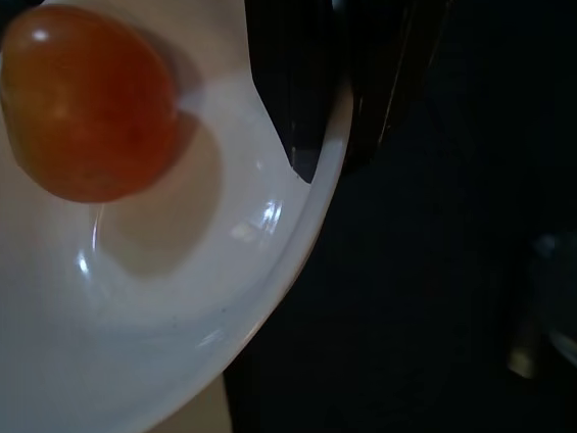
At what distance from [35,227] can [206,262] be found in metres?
0.093

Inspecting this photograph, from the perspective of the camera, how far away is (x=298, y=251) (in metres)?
0.078

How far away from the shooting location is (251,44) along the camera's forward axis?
0.067 meters

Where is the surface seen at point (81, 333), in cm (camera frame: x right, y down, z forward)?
(-7.3, 4.1, 14.3)

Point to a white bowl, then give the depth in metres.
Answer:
[172, 306], 0.135 metres

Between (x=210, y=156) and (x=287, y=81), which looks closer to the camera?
(x=287, y=81)

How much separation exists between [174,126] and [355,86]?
90 mm

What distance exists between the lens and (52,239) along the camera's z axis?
0.511ft

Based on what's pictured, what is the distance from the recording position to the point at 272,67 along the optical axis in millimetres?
67

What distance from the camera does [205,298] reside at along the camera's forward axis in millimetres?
126

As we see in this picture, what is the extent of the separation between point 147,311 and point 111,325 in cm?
1.4

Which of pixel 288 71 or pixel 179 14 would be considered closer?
pixel 288 71

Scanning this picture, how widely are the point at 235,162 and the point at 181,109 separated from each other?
0.096 feet

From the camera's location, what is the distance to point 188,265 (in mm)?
139

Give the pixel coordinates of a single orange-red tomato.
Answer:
(86, 102)

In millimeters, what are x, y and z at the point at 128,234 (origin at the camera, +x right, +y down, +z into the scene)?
(-58, 7, 148)

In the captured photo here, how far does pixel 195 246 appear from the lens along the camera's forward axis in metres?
0.139

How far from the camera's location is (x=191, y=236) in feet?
0.461
